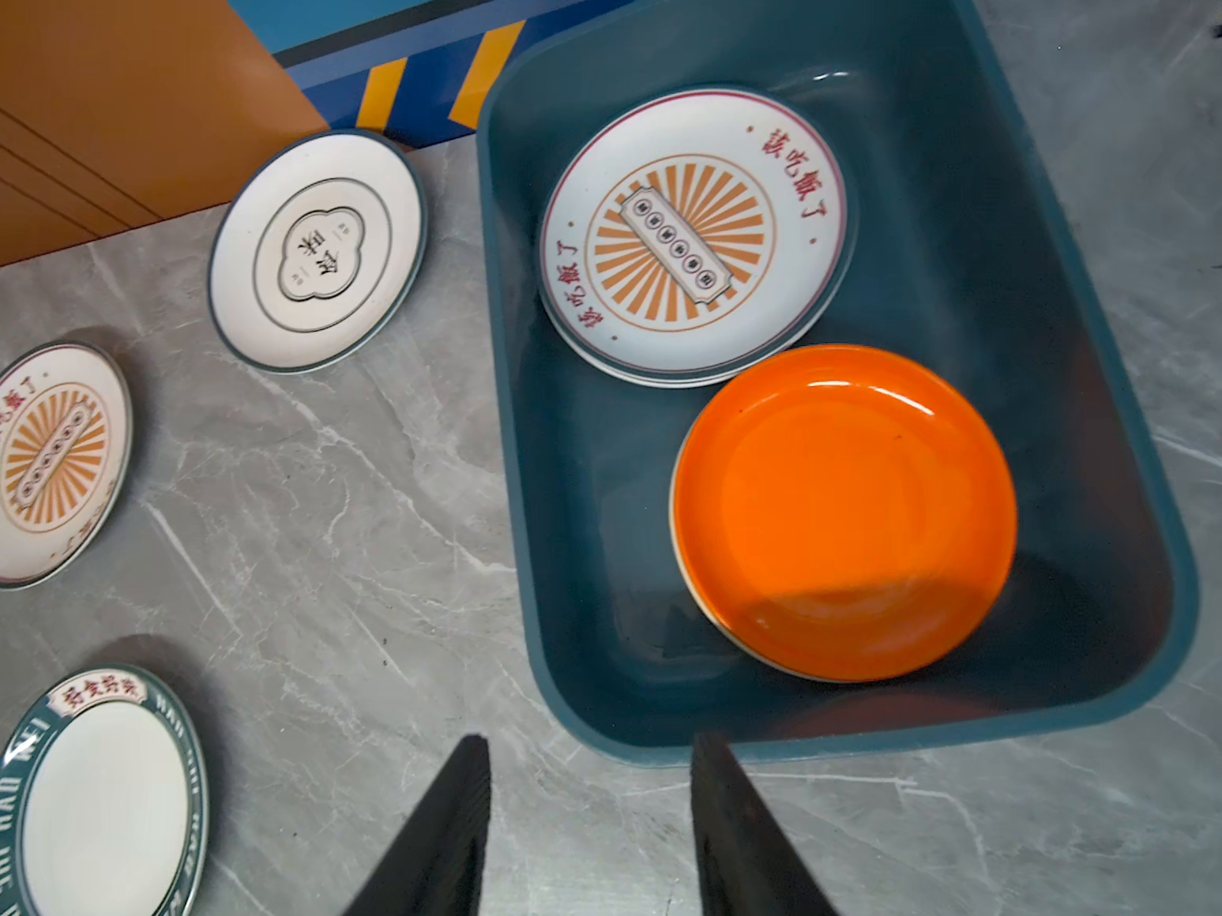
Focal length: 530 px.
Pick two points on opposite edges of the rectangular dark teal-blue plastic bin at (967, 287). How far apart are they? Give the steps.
Real span ≈ 25.1 cm
Edge pixels: (500, 406), (1110, 337)
Span in the image = √((1110 − 500)² + (406 − 337)²) = 614 px
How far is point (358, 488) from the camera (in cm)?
35.5
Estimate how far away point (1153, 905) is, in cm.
22.5
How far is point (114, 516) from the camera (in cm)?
39.9
